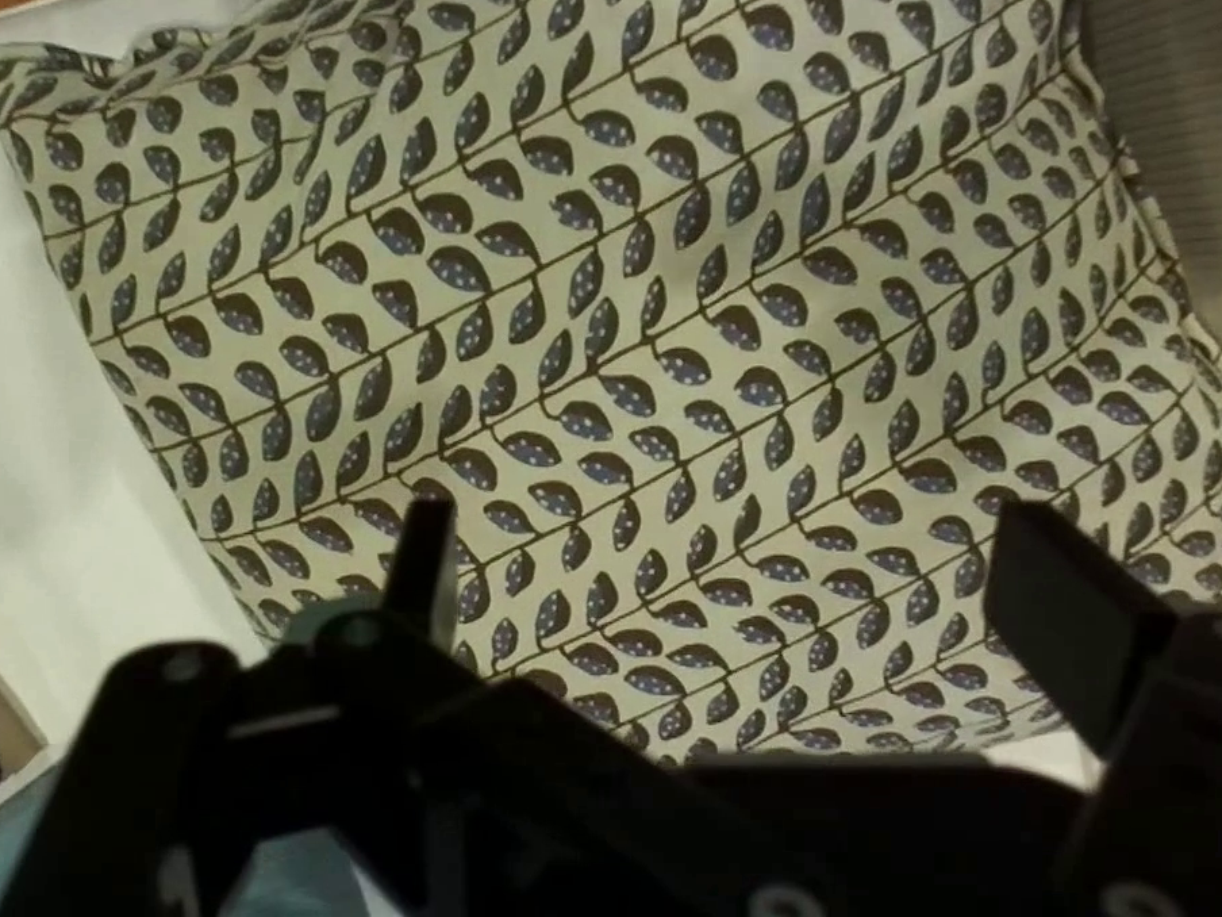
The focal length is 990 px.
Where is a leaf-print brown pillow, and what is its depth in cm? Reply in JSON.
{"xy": [603, 310], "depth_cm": 34.0}
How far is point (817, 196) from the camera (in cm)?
34.8
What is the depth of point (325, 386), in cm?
34.6
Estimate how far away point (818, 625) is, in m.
0.377
